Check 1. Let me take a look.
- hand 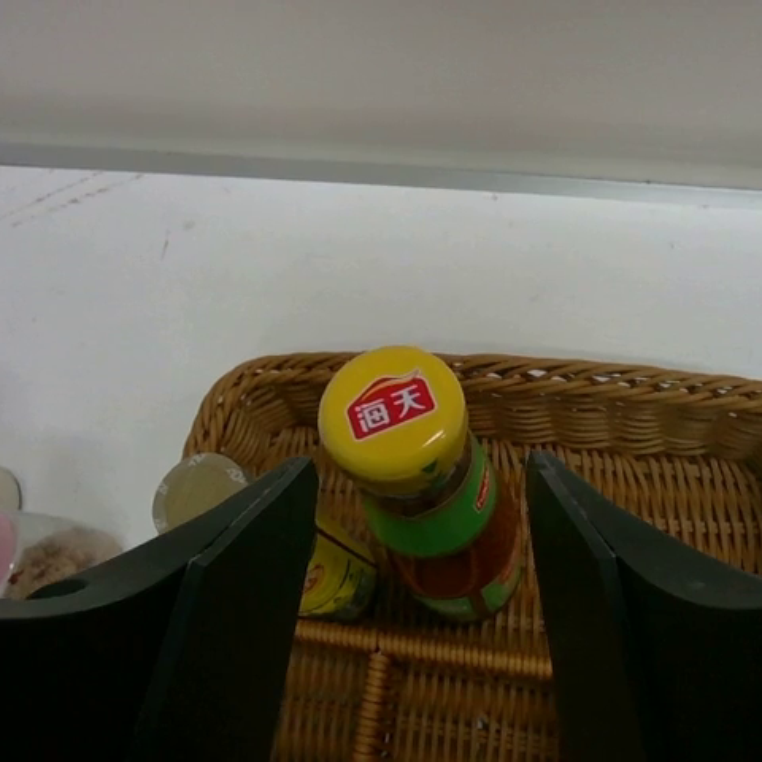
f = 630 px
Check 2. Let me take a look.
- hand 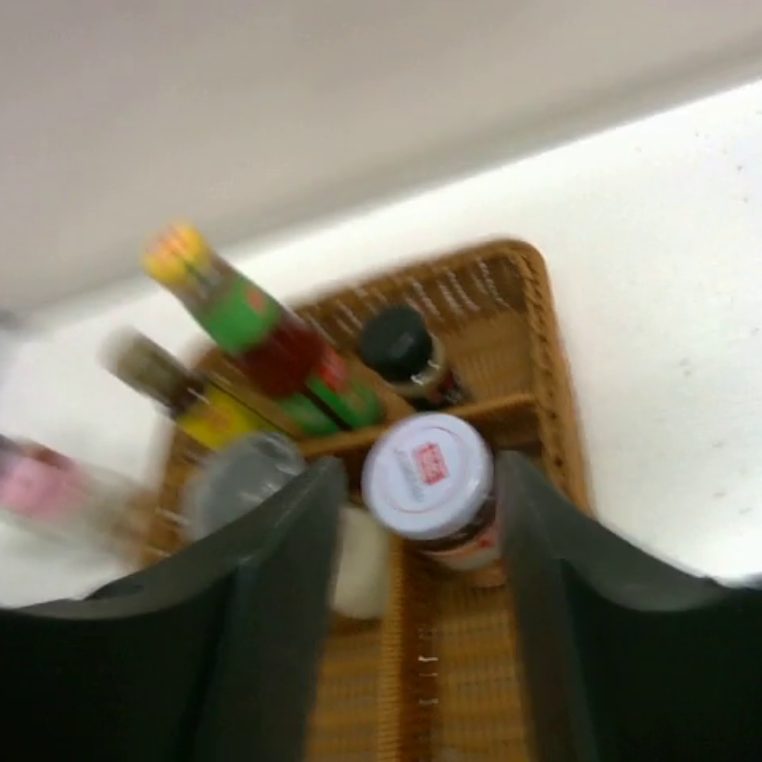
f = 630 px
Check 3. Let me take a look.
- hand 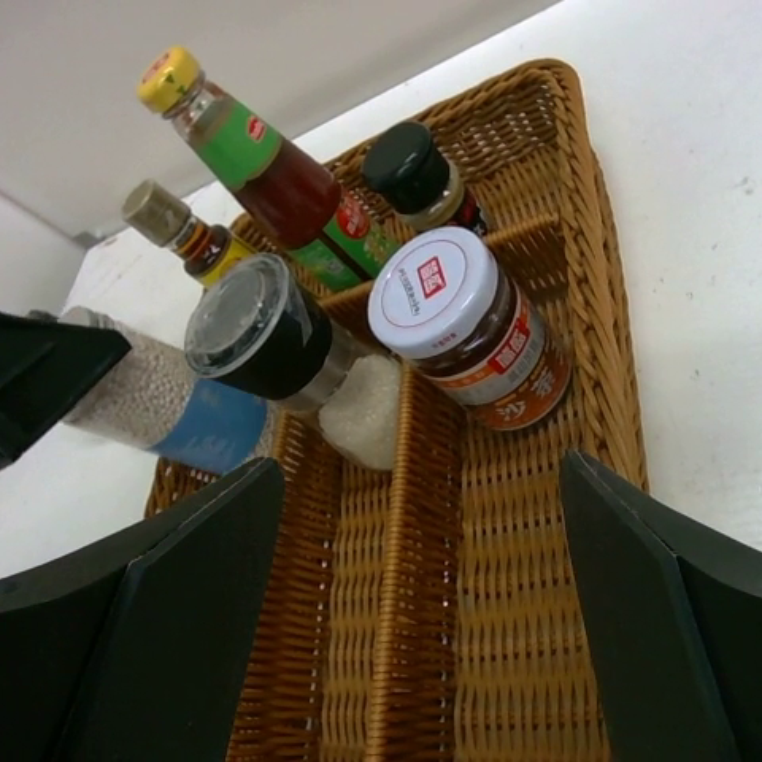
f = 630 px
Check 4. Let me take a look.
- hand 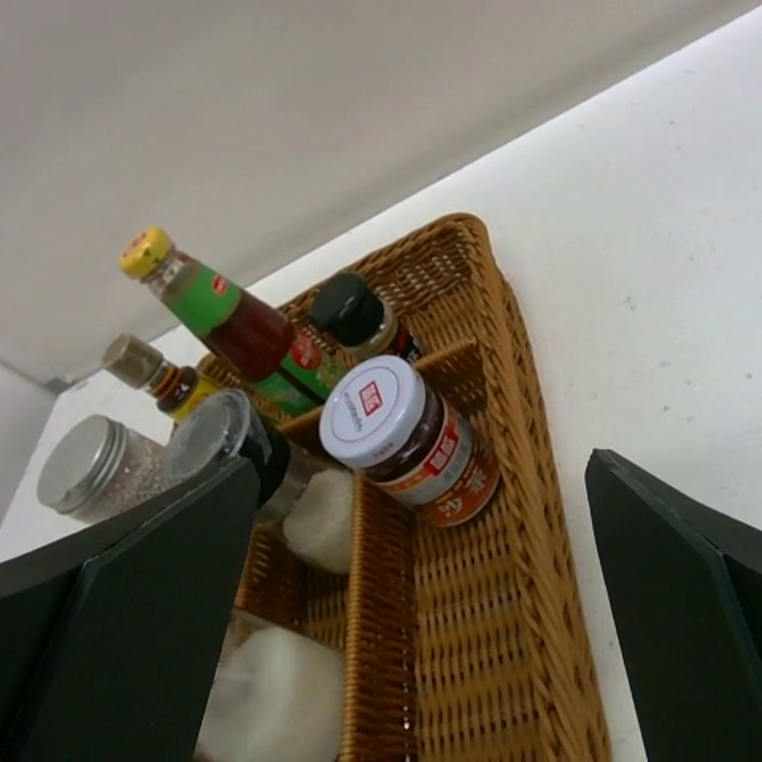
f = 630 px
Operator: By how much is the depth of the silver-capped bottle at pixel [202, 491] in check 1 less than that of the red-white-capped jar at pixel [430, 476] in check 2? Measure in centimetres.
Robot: 11.8
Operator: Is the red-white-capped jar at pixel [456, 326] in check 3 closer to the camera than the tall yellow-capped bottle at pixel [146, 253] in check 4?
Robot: yes
